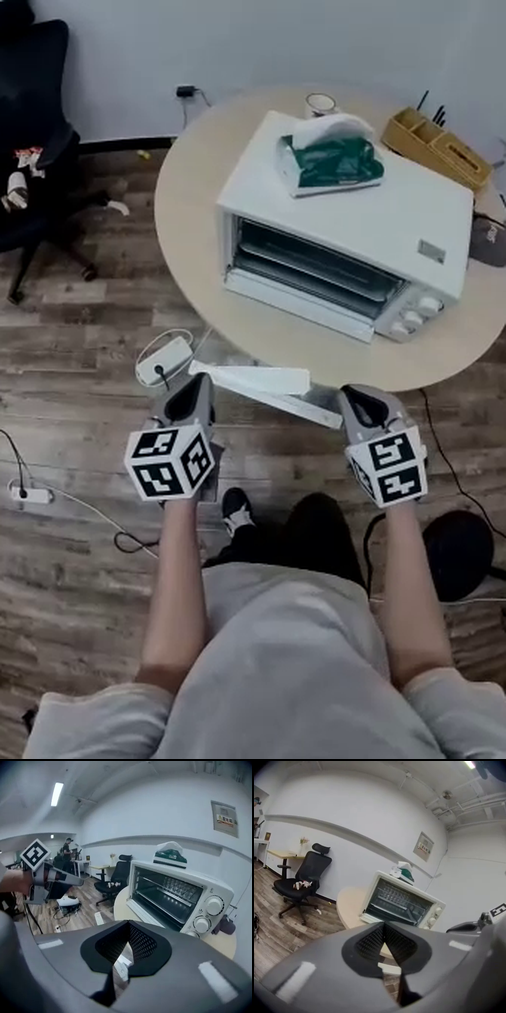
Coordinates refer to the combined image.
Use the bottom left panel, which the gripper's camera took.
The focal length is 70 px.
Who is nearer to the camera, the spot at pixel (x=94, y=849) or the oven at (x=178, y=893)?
oven at (x=178, y=893)
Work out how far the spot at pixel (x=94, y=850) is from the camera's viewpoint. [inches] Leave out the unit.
97.6
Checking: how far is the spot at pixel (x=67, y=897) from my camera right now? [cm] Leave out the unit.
123.0
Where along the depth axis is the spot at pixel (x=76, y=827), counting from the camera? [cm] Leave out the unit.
268.5
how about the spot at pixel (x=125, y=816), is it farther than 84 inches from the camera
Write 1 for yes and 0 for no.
0
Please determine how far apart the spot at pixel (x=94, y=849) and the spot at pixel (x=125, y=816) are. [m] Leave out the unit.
1.697
